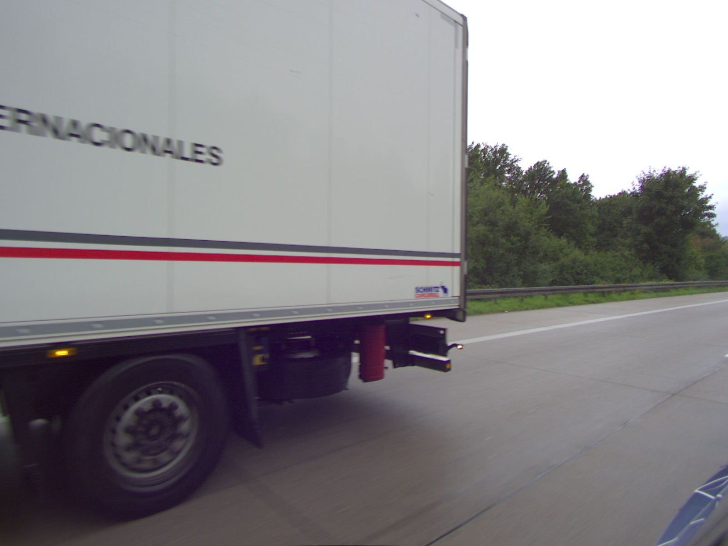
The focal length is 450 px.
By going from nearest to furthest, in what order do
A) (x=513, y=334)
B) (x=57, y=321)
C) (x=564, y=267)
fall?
1. (x=57, y=321)
2. (x=513, y=334)
3. (x=564, y=267)

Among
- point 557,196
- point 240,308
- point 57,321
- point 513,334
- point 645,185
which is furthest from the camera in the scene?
point 557,196

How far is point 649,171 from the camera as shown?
42.4 m

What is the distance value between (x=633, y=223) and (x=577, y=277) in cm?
1476

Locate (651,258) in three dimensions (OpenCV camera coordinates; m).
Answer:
(24.17, -1.17, 38.97)

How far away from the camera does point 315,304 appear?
325 cm

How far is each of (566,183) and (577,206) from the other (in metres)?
4.99

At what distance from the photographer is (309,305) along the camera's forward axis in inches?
125

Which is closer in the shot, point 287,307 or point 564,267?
point 287,307

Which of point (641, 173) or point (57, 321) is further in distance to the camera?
point (641, 173)

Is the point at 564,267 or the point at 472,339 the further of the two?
the point at 564,267

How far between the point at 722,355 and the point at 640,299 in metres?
16.4

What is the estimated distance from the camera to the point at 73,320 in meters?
2.24

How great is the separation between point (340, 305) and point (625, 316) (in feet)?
45.7

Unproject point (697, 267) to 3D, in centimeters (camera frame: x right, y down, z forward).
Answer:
(3235, -51, 4516)

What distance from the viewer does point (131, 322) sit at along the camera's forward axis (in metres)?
2.36

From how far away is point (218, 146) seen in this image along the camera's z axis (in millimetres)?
2837

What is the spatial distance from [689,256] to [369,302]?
4580 centimetres

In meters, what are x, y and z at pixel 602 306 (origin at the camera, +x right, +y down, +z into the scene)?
(9.49, 1.29, 18.46)

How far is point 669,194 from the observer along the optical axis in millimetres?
37983

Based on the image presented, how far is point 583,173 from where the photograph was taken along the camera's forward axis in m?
80.0

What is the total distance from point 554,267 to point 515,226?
6.60 meters

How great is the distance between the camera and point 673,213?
127 ft
